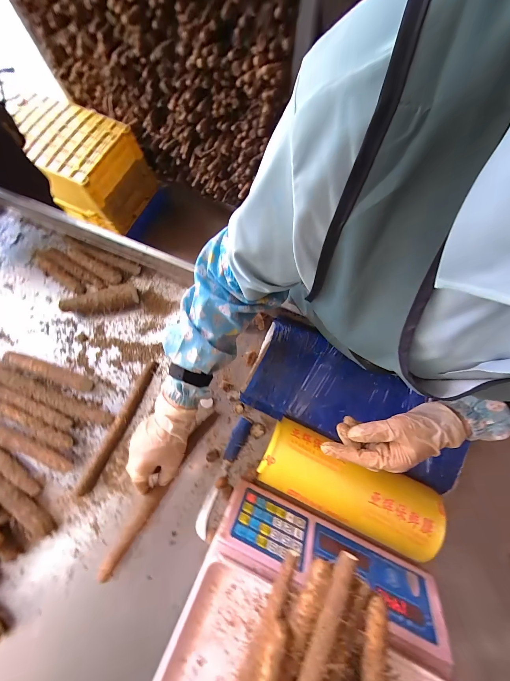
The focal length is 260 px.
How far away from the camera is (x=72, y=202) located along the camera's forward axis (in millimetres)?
1374

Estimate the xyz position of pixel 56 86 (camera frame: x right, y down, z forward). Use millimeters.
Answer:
(-1146, -1464, 1526)

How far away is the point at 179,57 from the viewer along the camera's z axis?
38.84 inches

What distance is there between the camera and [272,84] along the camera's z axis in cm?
84.4

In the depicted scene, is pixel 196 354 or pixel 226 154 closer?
pixel 196 354

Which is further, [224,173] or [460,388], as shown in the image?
[224,173]

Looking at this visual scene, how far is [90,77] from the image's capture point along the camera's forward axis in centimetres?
136.2

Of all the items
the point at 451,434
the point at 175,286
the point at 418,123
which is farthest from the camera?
the point at 175,286

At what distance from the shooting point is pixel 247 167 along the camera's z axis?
111.4 centimetres

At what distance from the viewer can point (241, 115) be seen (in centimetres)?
100.5

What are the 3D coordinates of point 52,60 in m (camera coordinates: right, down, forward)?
(-1.039, -1.433, 1.357)

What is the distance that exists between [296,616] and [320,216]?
1.325 ft

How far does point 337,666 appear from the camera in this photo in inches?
10.69

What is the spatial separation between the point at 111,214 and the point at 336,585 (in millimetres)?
1651

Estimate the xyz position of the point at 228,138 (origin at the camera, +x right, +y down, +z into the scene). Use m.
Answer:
(-0.110, -0.831, 1.092)

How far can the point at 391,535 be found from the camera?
14.41 inches

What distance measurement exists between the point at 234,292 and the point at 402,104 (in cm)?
24.1

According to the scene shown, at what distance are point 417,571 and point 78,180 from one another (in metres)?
1.825

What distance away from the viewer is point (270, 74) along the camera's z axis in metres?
0.829

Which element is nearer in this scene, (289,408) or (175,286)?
(289,408)

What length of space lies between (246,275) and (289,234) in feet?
0.225

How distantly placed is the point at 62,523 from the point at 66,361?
0.289 meters

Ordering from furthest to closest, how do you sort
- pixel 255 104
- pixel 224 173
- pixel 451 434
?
pixel 224 173 → pixel 255 104 → pixel 451 434
